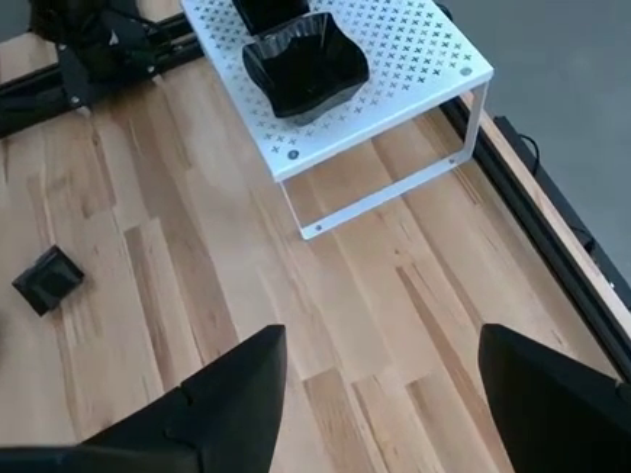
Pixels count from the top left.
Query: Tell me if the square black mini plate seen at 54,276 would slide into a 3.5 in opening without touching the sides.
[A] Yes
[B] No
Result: [A] Yes
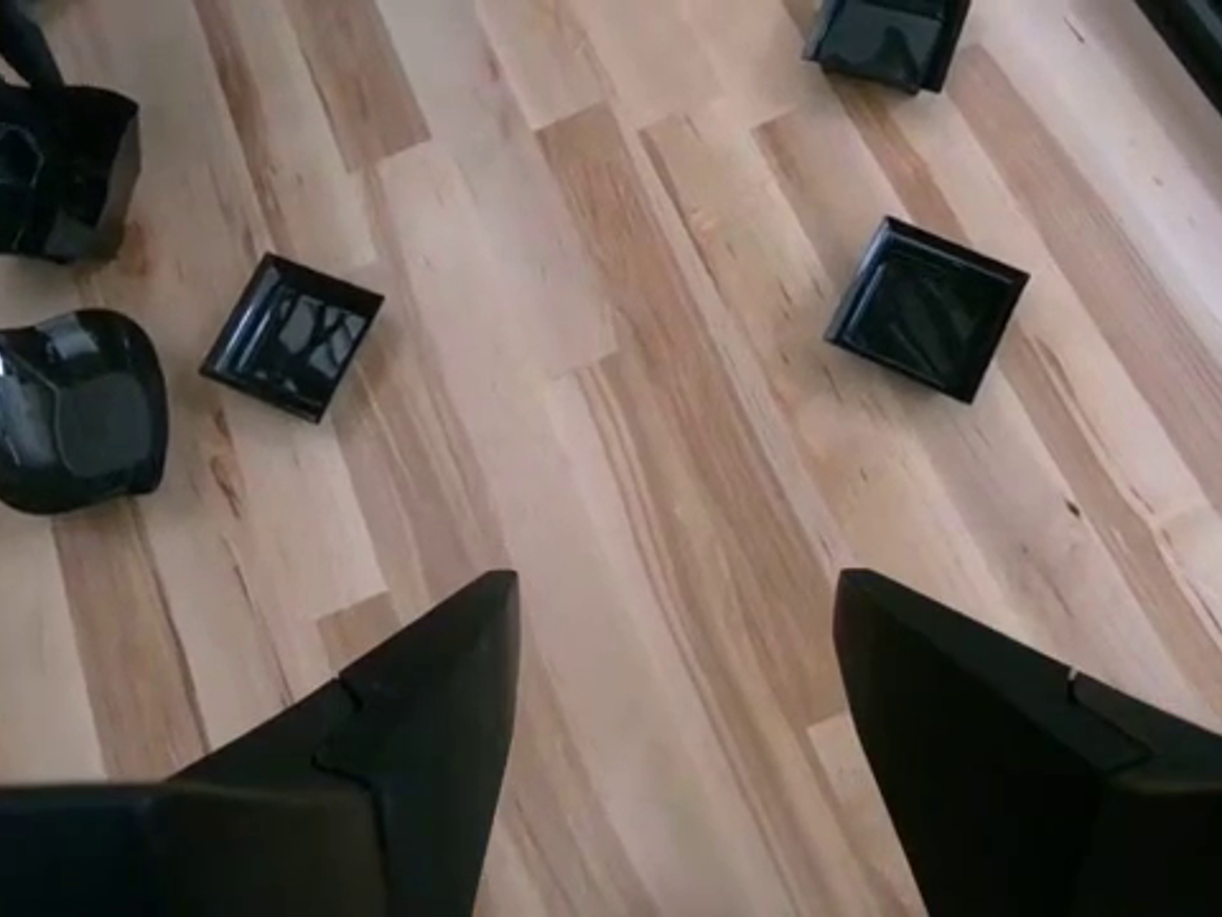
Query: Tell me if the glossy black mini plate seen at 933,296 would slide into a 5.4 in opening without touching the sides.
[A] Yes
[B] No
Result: [A] Yes
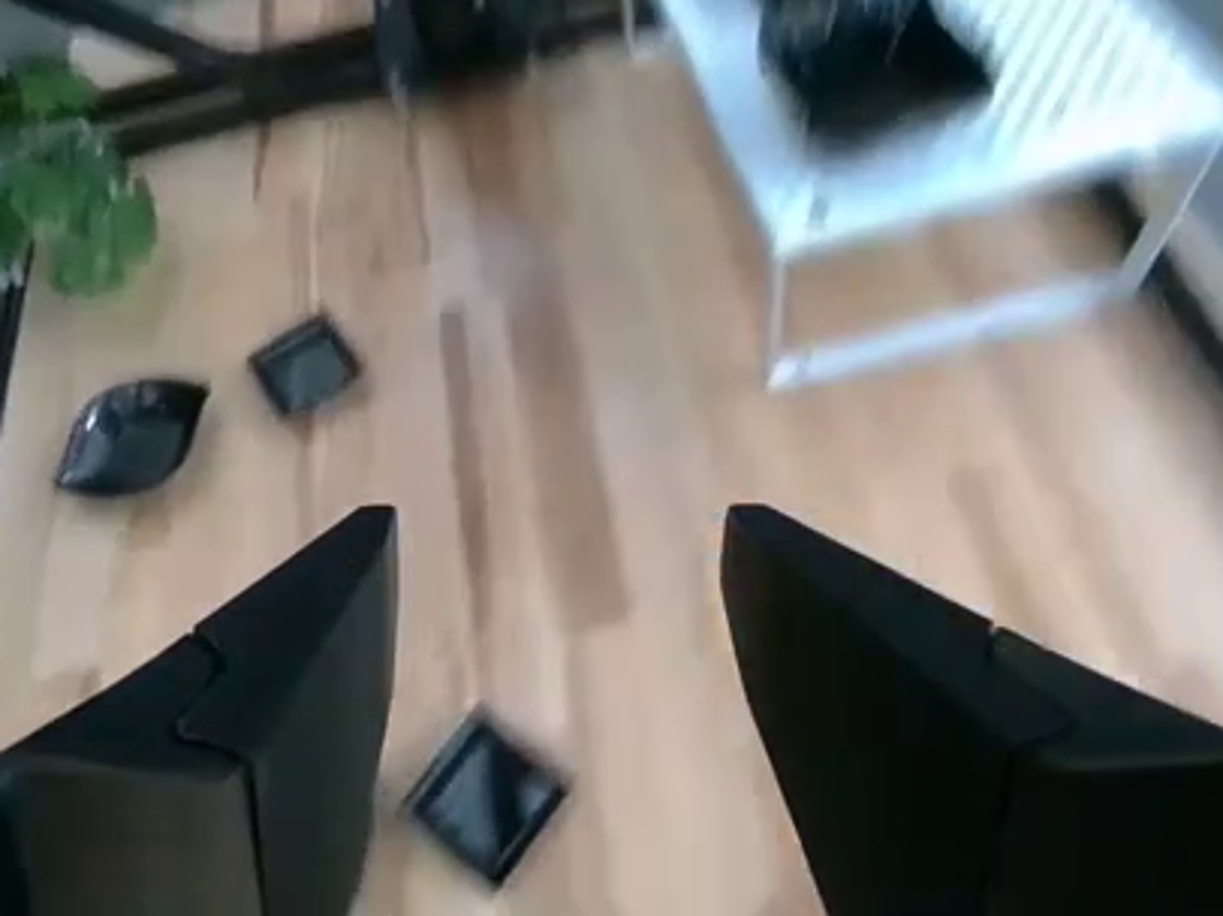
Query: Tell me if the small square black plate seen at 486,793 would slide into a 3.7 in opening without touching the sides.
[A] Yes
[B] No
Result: [A] Yes
